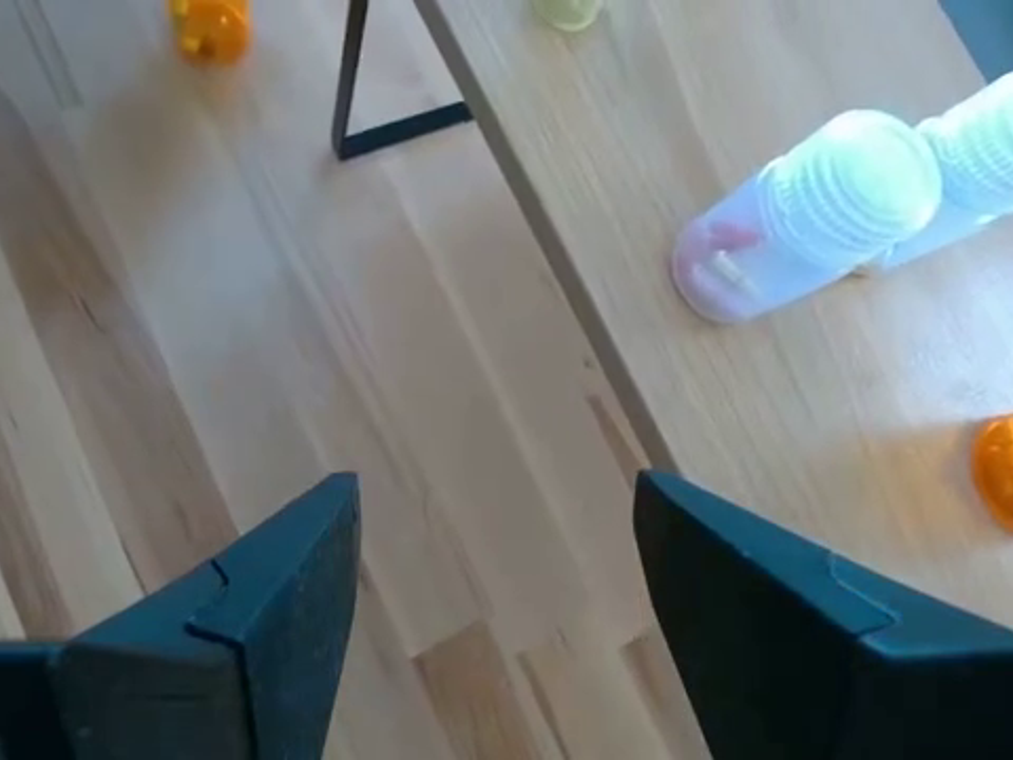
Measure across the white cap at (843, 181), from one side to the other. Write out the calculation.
Real size: about 3.0 cm
Edge pixels: (816, 132), (879, 247)
Apparent size = sqrt((879 - 816)^2 + (247 - 132)^2) = 131 px
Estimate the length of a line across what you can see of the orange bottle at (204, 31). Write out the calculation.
Real size: about 3.4 cm
Edge pixels: (176, 31), (247, 31)
Apparent size = 247 - 176 = 71 px
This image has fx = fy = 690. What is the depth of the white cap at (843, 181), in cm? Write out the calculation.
Depth = focal length * real size / apparent size = 690 * 3.0 / 131 = 15.8 cm
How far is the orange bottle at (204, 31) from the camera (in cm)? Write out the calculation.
Depth = focal length * real size / apparent size = 690 * 3.4 / 71 = 33.0 cm
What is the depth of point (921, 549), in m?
0.21
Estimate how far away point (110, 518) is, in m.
0.28
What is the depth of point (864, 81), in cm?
24.8
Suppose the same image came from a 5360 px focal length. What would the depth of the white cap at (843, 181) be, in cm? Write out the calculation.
Depth = focal length * real size / apparent size = 5360 * 3.0 / 131 = 122.7 cm
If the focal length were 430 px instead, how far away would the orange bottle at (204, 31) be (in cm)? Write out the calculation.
Depth = focal length * real size / apparent size = 430 * 3.4 / 71 = 20.6 cm
